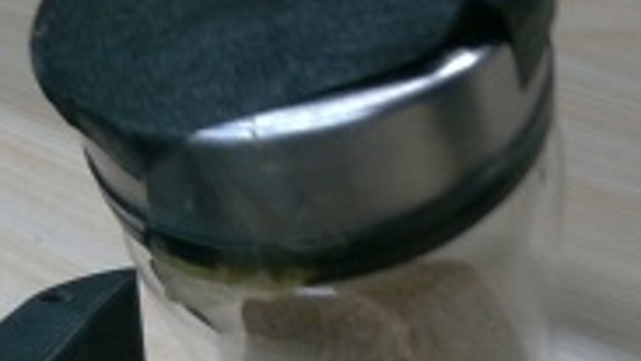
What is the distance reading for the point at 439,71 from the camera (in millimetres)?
72

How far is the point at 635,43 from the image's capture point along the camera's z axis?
230mm

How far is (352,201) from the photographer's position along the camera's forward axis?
75mm

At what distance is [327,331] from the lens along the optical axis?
8.8 centimetres

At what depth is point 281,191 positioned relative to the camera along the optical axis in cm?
7.4

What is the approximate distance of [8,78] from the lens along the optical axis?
0.28 metres

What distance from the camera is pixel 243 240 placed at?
79 mm

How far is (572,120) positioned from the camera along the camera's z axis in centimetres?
21.2

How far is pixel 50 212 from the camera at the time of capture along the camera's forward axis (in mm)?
227
